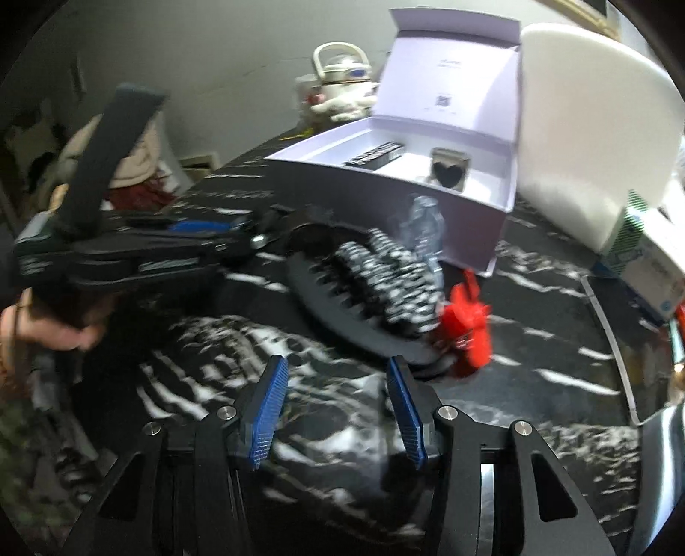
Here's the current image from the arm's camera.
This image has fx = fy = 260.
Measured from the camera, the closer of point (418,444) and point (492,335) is point (418,444).
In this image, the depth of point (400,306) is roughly 4.9 inches.
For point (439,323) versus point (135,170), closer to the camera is point (439,323).
